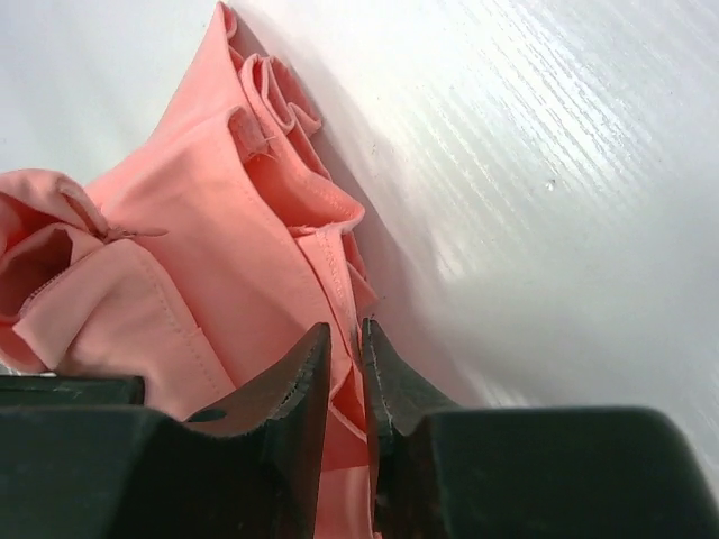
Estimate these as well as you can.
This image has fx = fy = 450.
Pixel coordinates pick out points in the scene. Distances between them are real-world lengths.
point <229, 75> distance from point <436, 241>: 10.0 cm
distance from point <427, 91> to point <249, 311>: 10.3 cm
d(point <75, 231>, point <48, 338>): 3.5 cm
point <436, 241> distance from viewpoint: 16.4 cm
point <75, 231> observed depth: 14.0 cm
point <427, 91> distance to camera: 15.9 cm
